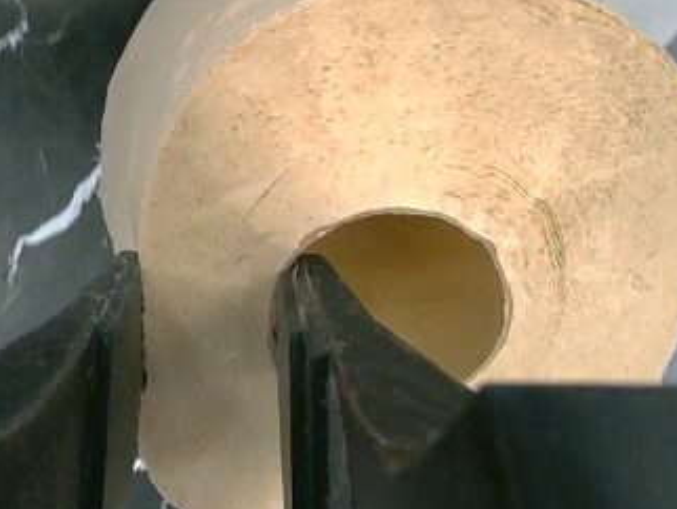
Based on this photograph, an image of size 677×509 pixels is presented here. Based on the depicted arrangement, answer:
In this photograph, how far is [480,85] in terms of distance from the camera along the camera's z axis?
126mm

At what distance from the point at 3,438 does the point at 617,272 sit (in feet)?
0.38

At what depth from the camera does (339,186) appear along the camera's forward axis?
130mm

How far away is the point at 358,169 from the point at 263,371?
39 mm

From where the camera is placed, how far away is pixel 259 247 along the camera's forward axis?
5.19 inches

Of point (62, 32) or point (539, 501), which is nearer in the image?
point (539, 501)

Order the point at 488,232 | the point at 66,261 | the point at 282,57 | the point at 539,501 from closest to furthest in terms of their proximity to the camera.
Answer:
the point at 539,501, the point at 282,57, the point at 488,232, the point at 66,261

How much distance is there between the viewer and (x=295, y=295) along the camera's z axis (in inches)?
4.63

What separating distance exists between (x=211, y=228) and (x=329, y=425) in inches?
2.50

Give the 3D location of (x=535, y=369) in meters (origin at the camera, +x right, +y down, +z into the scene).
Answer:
(0.035, 0.020, 0.156)

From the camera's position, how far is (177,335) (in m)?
0.14

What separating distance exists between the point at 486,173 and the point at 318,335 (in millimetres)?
48

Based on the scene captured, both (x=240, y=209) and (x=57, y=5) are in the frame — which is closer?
(x=240, y=209)

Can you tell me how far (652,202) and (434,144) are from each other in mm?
40

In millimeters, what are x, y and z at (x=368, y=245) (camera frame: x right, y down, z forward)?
(6, -2, 170)

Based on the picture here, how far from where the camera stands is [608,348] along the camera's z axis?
15.7 cm

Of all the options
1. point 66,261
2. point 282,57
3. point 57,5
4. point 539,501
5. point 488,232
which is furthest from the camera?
point 66,261

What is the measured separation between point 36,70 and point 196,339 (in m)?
0.19

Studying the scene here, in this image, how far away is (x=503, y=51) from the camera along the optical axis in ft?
0.41

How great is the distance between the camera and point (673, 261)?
0.15m

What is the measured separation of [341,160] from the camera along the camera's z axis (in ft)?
0.42

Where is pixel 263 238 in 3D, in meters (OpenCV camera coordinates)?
(-0.012, -0.003, 0.131)

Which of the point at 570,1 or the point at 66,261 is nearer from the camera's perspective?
the point at 570,1
